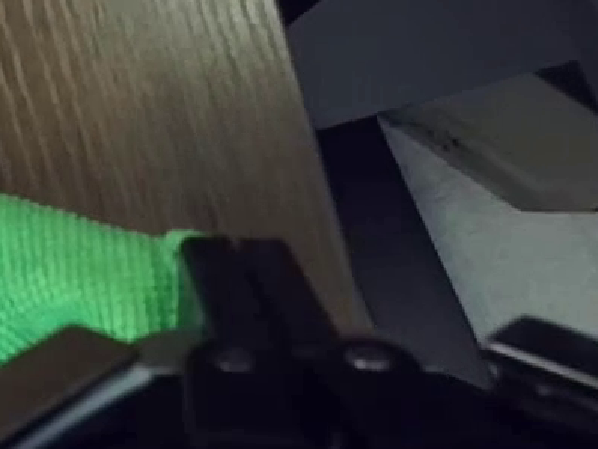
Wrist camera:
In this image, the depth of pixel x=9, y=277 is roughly 207 millimeters.
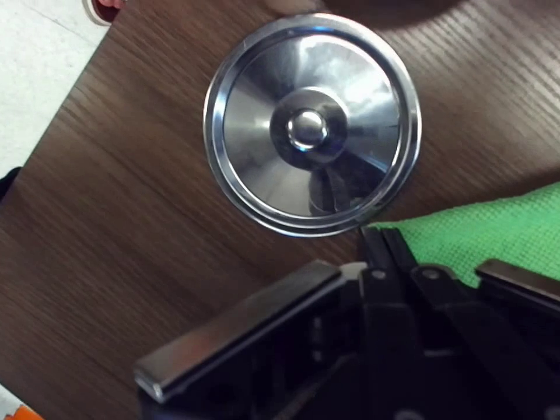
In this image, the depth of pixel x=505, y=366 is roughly 83 millimeters.
